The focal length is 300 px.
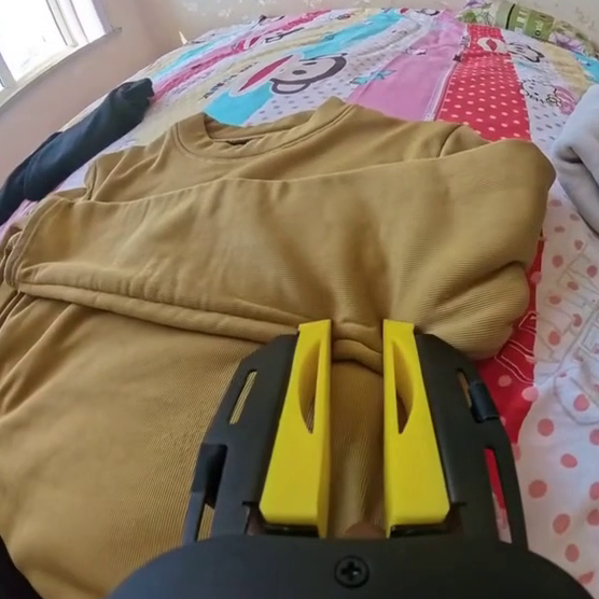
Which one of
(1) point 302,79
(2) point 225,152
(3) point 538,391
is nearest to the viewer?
(3) point 538,391

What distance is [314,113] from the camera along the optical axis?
0.321 meters

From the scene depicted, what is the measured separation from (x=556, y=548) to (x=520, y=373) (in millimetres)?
94

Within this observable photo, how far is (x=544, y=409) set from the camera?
0.111 m

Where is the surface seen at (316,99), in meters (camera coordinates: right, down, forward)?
(0.014, -0.290, 0.391)

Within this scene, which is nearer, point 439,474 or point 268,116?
point 439,474

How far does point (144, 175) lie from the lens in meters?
0.332

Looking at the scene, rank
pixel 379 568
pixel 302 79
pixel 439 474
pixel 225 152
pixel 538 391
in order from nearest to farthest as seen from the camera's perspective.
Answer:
pixel 379 568, pixel 439 474, pixel 538 391, pixel 225 152, pixel 302 79

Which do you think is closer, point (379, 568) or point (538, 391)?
point (379, 568)

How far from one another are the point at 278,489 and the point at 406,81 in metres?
0.532

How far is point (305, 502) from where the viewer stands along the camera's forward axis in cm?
5.8

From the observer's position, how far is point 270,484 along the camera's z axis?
0.063 metres

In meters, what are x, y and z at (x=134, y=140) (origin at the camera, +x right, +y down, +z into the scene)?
(-0.306, -0.290, 0.477)

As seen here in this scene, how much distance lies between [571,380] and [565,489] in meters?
0.059

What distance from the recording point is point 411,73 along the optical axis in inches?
16.11

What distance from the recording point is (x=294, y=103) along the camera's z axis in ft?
1.300

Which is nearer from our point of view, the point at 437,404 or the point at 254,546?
the point at 254,546

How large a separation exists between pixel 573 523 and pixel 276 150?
0.363 meters

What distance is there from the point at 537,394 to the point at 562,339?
0.144ft

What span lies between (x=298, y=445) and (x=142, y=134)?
0.612 meters

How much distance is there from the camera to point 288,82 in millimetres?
453

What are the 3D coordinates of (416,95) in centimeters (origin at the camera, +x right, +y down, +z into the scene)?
(14.8, -29.0, 35.0)

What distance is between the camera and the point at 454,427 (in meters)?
0.069
